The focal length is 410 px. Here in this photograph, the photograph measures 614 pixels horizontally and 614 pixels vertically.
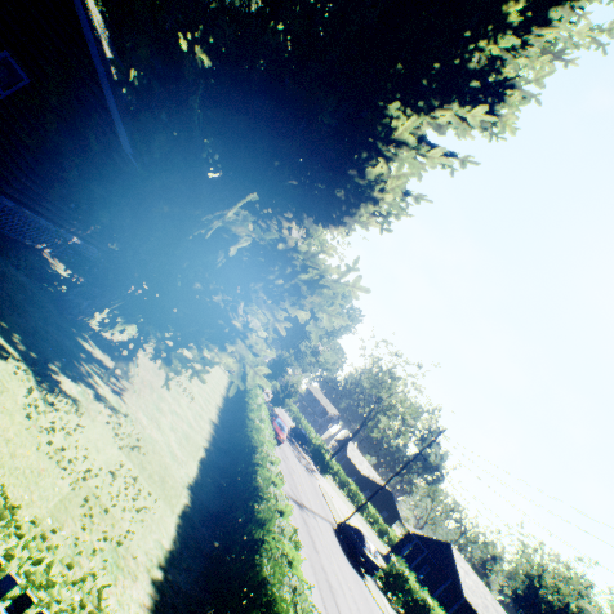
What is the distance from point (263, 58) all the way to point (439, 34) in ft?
18.4

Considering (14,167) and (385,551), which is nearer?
(14,167)

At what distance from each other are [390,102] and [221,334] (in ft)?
29.3

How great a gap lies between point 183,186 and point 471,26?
1081 centimetres

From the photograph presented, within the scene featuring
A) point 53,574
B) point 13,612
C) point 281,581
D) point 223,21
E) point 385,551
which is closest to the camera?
point 13,612

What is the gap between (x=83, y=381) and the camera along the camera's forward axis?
10297 mm

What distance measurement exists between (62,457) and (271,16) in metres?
27.4

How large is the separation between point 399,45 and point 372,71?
1.09 m

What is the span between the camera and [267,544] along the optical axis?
8085 mm

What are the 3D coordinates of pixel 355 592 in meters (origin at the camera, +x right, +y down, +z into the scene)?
(2.46, 14.56, 20.94)

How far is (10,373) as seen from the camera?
7763 mm

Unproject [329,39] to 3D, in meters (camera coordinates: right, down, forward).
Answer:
(0.68, -8.08, 12.50)

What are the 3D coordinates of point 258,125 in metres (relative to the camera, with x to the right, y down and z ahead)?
(-1.41, -5.29, 12.10)

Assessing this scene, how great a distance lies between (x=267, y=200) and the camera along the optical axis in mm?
12555

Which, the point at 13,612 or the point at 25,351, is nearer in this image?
the point at 13,612

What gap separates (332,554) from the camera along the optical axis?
22.8m

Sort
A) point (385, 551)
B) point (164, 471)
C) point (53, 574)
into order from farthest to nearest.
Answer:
point (385, 551) > point (164, 471) > point (53, 574)

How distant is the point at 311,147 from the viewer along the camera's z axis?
44.7 feet

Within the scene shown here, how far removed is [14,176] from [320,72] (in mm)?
8752

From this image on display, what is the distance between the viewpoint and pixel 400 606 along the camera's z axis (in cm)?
3005

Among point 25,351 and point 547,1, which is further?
point 547,1

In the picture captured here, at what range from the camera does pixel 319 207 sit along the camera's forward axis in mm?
14048

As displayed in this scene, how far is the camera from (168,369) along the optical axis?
10622 millimetres
